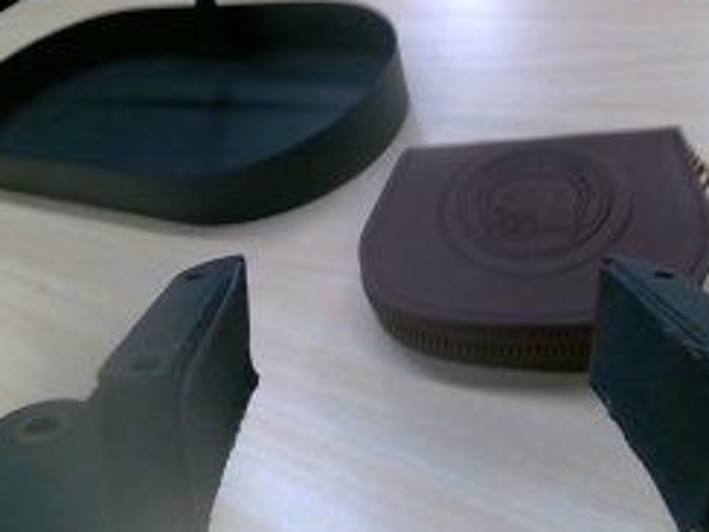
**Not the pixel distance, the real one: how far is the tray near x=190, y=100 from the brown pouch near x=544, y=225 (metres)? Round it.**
0.25 m or so.

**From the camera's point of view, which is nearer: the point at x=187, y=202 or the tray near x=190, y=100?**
Should be the point at x=187, y=202.

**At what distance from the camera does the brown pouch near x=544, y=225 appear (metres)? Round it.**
Its depth is about 0.20 m.

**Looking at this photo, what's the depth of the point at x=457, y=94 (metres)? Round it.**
Around 0.31 m.

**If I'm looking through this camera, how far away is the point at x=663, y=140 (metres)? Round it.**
It's roughly 0.21 m from the lens.

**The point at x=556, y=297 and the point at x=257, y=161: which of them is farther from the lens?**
My answer is the point at x=257, y=161.

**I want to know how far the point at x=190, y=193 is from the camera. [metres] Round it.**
The point at x=190, y=193 sits about 0.27 m away.

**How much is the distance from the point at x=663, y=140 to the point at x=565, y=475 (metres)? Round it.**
Just about 0.11 m.

